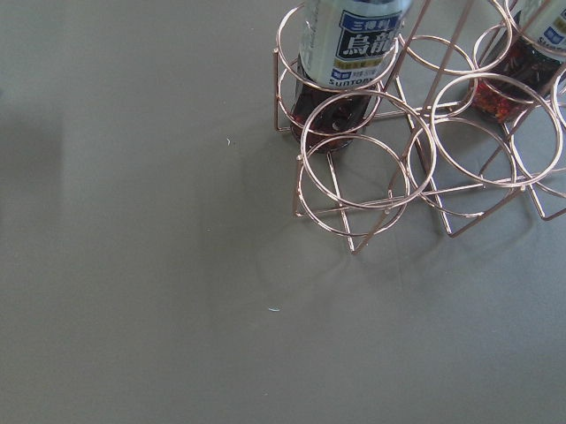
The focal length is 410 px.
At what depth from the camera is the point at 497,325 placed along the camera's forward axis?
13.37 inches

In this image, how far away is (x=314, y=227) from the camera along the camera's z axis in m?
0.366

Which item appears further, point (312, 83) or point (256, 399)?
point (256, 399)

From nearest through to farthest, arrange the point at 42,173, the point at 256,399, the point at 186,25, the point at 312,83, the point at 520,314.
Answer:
1. the point at 312,83
2. the point at 256,399
3. the point at 520,314
4. the point at 42,173
5. the point at 186,25

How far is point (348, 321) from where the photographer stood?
1.112 feet

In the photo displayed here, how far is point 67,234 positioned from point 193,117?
0.157m

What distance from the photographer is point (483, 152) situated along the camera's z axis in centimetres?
39.2

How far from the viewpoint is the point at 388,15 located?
231mm

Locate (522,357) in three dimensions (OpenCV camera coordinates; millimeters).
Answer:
(193, 116, 331)

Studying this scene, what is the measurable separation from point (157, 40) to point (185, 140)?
125 millimetres

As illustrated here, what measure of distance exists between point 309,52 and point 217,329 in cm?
22.3

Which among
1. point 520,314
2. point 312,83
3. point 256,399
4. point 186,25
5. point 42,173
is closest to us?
point 312,83

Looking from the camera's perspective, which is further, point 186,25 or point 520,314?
point 186,25

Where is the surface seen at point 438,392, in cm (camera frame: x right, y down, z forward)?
(12.1, 14.0, 32.2)

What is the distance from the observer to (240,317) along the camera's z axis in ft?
1.112

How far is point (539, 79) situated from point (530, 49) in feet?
0.092

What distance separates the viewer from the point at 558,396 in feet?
1.055

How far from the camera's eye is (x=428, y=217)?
14.59 inches

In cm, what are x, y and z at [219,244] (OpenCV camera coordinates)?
(-5.6, 2.6, 35.9)

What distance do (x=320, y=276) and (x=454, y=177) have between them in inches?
6.23

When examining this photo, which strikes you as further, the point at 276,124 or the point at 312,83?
the point at 276,124

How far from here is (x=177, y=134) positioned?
0.395m
